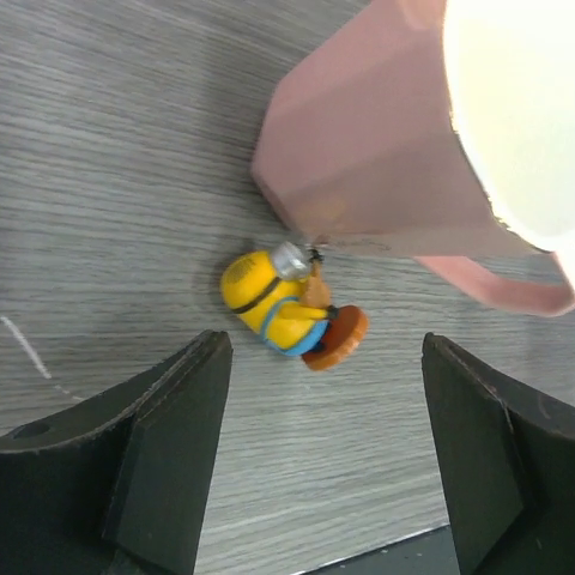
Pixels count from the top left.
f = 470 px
Prompt: What's the grasp width for the yellow figurine near (277, 290)?
[a] 7 mm
[b] 3 mm
[c] 14 mm
[d] 31 mm
Response: [d]

Prompt: how long the yellow figurine near (277, 290) in real life
[a] 26 mm
[b] 13 mm
[c] 6 mm
[d] 51 mm
Response: [d]

Prompt: depth from camera for the yellow figurine near (277, 290)
[a] 168 mm
[b] 87 mm
Response: [a]

Prompt: Checking: how far is the yellow figurine near (277, 290) from the pink mug near (449, 132)?
[a] 138 mm
[b] 90 mm
Response: [b]

